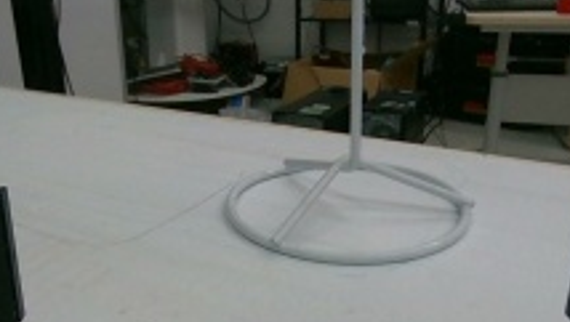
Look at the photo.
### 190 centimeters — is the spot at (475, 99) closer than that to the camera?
No.

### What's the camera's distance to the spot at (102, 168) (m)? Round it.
0.40 meters.

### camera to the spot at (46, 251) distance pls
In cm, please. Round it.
29 centimeters.

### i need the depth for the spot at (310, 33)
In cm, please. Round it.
371 centimeters.

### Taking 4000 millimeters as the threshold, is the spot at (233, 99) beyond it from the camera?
No.

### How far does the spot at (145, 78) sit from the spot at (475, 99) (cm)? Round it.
169 centimeters.

